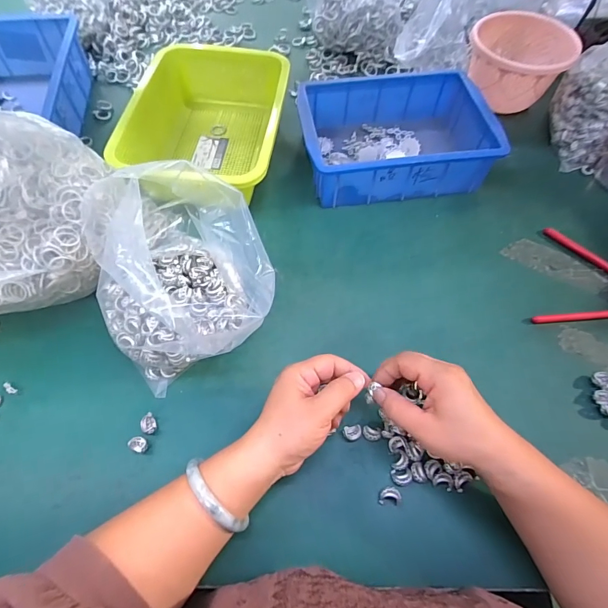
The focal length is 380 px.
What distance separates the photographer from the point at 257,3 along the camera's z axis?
0.755 meters

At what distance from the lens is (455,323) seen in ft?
1.433

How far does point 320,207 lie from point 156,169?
25.5cm

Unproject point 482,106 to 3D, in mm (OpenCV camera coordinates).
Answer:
(226, -249, 500)

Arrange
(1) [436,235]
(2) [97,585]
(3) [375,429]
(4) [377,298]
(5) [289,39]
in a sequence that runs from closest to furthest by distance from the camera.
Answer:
1. (2) [97,585]
2. (3) [375,429]
3. (4) [377,298]
4. (1) [436,235]
5. (5) [289,39]

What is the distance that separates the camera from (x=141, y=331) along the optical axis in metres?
0.357

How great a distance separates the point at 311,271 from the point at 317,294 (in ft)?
0.107

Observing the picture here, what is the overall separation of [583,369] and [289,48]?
0.672m

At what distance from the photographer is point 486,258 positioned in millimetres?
476

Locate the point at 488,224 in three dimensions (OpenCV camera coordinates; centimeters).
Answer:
(24.3, -10.4, 51.3)

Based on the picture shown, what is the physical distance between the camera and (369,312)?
1.437ft

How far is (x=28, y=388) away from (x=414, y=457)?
1.285 feet

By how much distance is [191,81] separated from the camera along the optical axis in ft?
1.928

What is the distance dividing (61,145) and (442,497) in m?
0.507

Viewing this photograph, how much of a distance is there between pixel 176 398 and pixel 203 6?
0.752 meters

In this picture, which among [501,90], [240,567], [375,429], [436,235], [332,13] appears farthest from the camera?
[332,13]

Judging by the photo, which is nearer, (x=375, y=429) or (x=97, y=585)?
(x=97, y=585)

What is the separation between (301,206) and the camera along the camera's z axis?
507 mm

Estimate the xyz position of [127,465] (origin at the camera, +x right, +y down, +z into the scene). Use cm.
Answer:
(-16.6, 15.2, 34.2)

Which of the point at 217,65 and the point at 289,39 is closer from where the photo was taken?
the point at 217,65

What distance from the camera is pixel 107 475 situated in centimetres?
33.8

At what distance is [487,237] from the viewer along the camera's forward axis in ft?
1.636

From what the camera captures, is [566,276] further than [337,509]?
Yes
